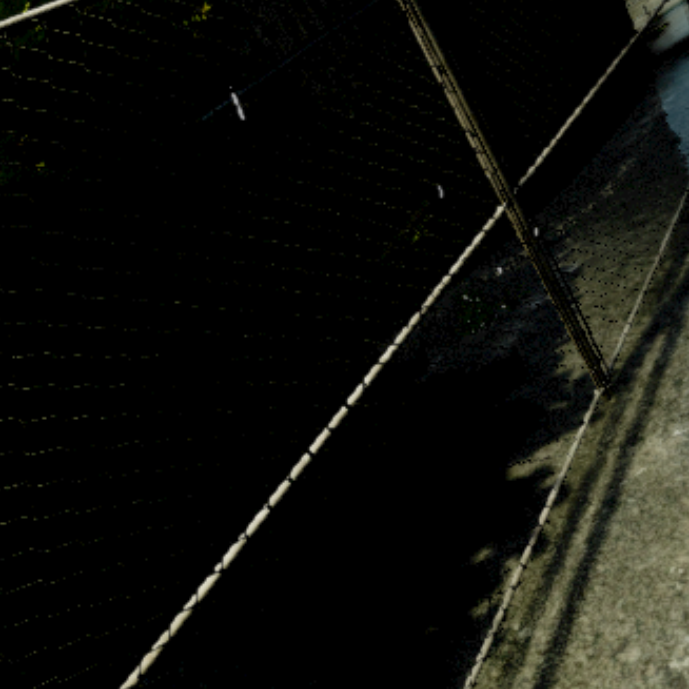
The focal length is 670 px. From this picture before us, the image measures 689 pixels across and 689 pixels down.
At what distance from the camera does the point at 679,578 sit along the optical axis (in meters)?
2.83

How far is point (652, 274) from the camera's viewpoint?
17.5 feet

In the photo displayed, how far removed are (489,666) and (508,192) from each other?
8.75 feet

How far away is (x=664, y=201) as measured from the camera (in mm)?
6779

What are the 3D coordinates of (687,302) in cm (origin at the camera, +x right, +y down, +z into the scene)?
(258, -30, 487)

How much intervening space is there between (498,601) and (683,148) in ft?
21.0

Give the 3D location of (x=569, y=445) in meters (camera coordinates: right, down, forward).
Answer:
(1.50, 0.67, 4.24)

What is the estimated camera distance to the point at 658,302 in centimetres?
514

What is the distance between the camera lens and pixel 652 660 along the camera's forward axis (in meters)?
2.57

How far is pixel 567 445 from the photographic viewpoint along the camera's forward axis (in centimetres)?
425

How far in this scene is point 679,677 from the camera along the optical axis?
2.43 m

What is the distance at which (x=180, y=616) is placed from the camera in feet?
7.01

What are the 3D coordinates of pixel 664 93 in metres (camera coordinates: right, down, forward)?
(4.77, -3.59, 10.20)

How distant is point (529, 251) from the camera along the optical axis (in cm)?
407
